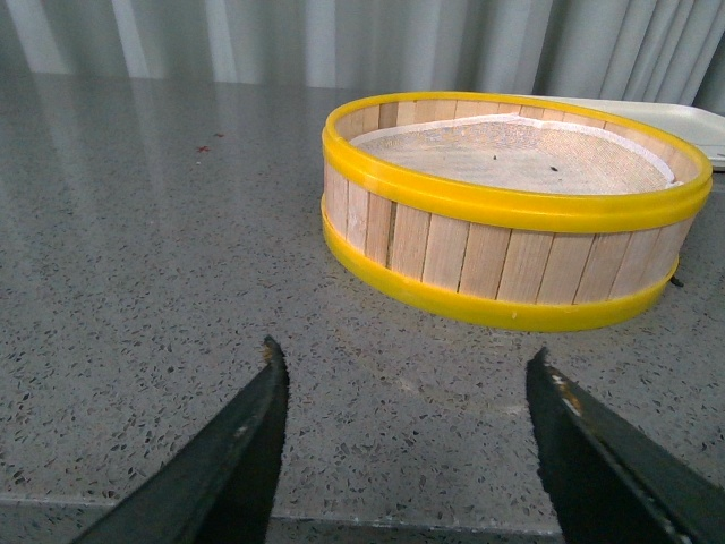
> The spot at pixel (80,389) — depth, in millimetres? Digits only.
174
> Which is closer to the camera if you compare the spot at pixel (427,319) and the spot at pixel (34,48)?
spot at pixel (427,319)
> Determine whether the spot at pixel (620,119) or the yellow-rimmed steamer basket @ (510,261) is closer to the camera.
yellow-rimmed steamer basket @ (510,261)
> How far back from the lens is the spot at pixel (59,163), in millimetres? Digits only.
384
